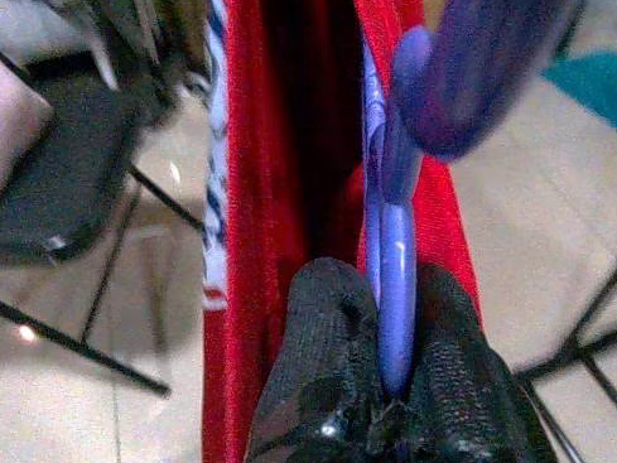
point column 365, row 20 camera range - 3.5 inches.
point column 114, row 131 camera range - 33.9 inches.
point column 145, row 361 camera range - 37.8 inches.
